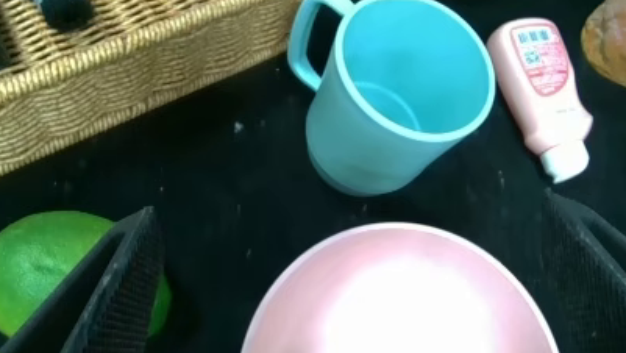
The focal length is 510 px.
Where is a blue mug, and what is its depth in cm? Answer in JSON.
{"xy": [405, 86], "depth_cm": 29.8}
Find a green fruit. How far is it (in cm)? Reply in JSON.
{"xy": [27, 258], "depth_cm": 20.4}
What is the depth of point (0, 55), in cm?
26.5
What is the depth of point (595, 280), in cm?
9.5
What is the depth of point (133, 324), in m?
0.098
